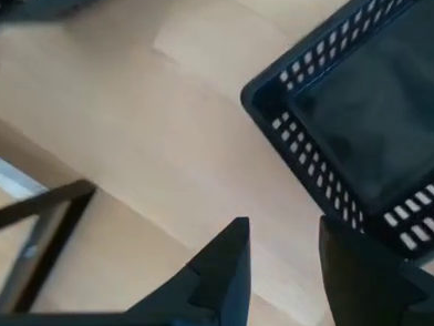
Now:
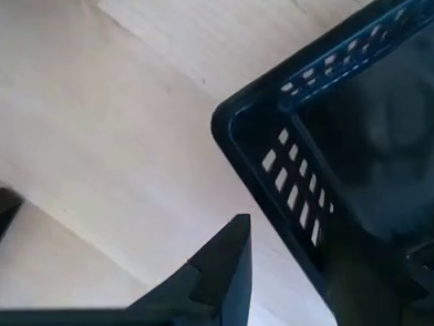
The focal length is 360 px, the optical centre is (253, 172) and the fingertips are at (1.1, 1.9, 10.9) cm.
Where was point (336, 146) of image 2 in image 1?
[326, 128]
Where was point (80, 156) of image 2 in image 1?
[140, 152]
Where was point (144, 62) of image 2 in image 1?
[186, 81]
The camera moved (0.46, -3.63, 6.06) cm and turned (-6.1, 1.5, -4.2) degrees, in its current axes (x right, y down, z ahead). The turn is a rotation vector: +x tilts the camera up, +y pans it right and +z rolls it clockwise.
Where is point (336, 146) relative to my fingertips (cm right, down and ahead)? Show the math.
In image 1: (326, 128)
Lens distortion: small
Corrected for the turn = (326, 128) rotated by (6.1, -1.5, 4.2) degrees = (322, 94)
Disparity in y = 94 − 146 = -52 px
Pixels from centre = 94 − 172 = -78 px
Depth = (focal length × move down − pixels from centre × move ahead) ÷ disparity = (360 × (-3.63) − (-78) × 6.06) ÷ (-52) = (-1306.8 − (-472.68)) ÷ (-52) = -834.12 ÷ (-52) = 16.0 cm
Right of the camera = (x − centre x) × depth ÷ focal length = (336 − 253) × 16.0 ÷ 360 = 3.7 cm
Down from the camera = (y − centre y) × depth ÷ focal length = (146 − 172) × 16.0 ÷ 360 = -1.2 cm
Offset = (right, down, depth) − fingertips = (3.7, -1.2, 16.0) − (1.1, 1.9, 10.9) = (2.6, -3.1, 5.1) cm
Between the fingers? no
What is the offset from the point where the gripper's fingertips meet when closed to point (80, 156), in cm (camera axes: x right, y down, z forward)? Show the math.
In image 1: (140, 152)
Lens distortion: small
Corrected for the turn = (140, 152) rotated by (6.1, -1.5, 4.2) degrees = (131, 104)
Disparity in y = 104 − 156 = -52 px
Pixels from centre = 104 − 172 = -68 px
Depth = (focal length × move down − pixels from centre × move ahead) ÷ disparity = (360 × (-3.63) − (-68) × 6.06) ÷ (-52) = (-1306.8 − (-412.08)) ÷ (-52) = -894.72 ÷ (-52) = 17.2 cm
Right of the camera = (x − centre x) × depth ÷ focal length = (80 − 253) × 17.2 ÷ 360 = -8.3 cm
Down from the camera = (y − centre y) × depth ÷ focal length = (156 − 172) × 17.2 ÷ 360 = -0.8 cm
Offset = (right, down, depth) − fingertips = (-8.3, -0.8, 17.2) − (1.1, 1.9, 10.9) = (-9.4, -2.7, 6.3) cm
Between the fingers? no
